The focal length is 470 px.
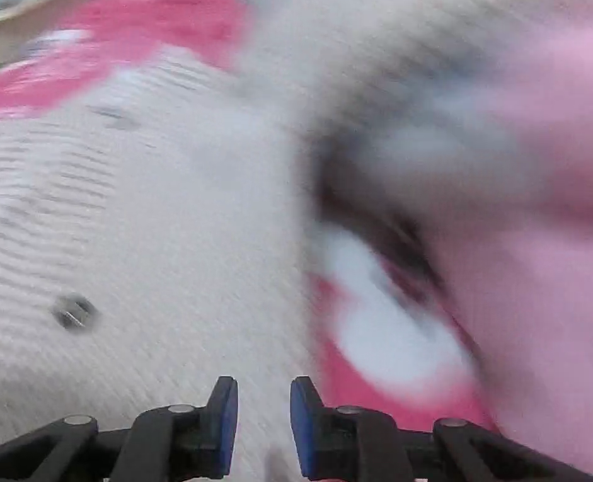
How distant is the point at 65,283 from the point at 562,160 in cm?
31.6

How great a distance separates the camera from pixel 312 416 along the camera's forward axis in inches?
4.02

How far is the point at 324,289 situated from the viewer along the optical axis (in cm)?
31.3

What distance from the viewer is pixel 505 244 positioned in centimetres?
19.6

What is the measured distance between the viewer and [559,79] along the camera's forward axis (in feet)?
0.549

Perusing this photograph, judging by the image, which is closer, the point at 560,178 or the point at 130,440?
the point at 130,440

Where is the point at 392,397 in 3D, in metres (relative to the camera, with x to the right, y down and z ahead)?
(0.054, 0.084, 0.246)

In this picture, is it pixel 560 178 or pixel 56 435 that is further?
pixel 560 178

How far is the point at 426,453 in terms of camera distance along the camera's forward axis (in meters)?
0.084

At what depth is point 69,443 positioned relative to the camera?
0.071m

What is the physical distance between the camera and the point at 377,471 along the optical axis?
7.1 centimetres

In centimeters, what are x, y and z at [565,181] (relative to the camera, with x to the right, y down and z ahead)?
(10.9, -2.7, 16.9)

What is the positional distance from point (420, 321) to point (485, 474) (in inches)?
8.65

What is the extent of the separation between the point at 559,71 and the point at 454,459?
0.168m

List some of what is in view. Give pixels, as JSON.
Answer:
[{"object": "bright pink sheet", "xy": [151, 21]}]

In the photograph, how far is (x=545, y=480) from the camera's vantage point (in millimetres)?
60

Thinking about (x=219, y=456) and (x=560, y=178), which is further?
(x=560, y=178)
